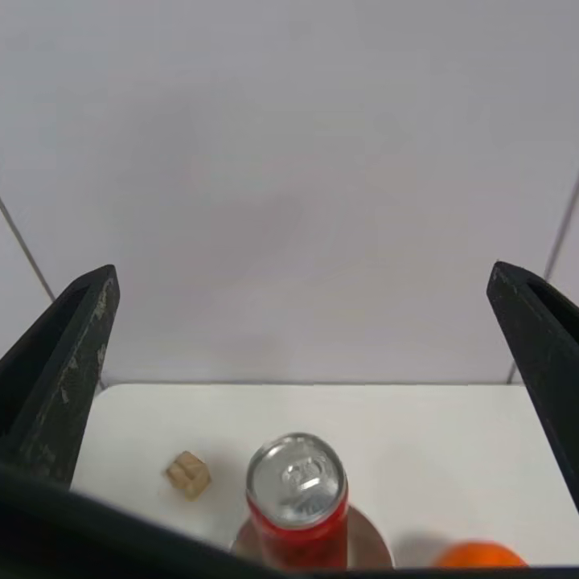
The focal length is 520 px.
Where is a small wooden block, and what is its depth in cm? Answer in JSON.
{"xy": [188, 477], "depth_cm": 43.5}
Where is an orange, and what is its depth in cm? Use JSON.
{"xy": [471, 553], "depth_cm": 32.2}
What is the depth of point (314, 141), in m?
0.33
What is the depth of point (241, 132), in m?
0.33
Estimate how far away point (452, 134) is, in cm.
31.8
